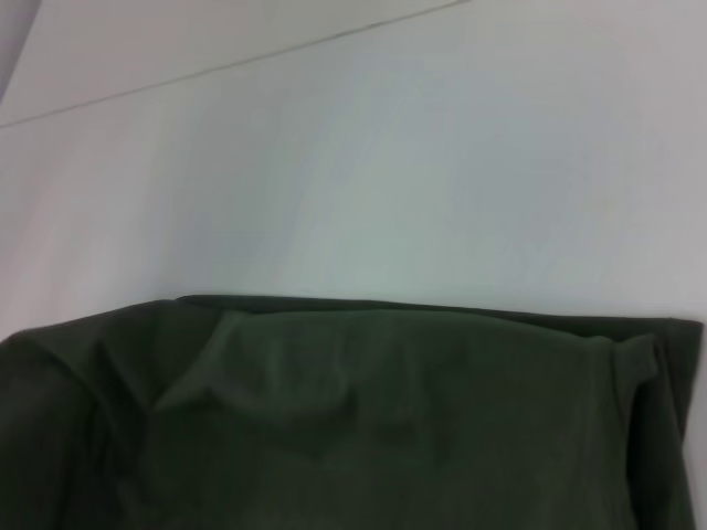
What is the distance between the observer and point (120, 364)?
0.43 meters

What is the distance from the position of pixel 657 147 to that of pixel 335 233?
188 mm

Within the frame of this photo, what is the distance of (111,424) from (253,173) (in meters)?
0.20

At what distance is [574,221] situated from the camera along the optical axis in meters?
0.32

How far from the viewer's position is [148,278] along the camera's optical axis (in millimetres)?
519

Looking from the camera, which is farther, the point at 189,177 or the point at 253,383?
the point at 189,177

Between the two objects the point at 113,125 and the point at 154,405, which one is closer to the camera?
the point at 154,405

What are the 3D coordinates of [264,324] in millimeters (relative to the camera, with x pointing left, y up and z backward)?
(60, -36, -422)

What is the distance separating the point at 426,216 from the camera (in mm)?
378

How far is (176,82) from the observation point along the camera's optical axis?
0.61 meters

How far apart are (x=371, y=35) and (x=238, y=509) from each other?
31.8 cm

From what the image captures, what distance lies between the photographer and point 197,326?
453mm

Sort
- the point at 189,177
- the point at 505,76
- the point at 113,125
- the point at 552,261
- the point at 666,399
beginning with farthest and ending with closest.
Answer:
1. the point at 113,125
2. the point at 189,177
3. the point at 505,76
4. the point at 552,261
5. the point at 666,399

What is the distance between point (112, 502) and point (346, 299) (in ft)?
0.61

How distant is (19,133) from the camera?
0.80 metres

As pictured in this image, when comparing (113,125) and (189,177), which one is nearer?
(189,177)

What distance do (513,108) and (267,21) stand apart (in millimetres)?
268

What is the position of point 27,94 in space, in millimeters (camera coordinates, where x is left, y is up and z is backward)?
(409, 212, -830)

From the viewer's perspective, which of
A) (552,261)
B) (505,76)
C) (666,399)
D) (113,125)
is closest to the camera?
(666,399)

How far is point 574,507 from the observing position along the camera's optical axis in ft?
0.90

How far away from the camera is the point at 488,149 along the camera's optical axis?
370 millimetres

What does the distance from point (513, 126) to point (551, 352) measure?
0.428 ft

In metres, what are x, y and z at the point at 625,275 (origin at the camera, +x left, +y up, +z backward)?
(-0.118, -0.004, -0.300)
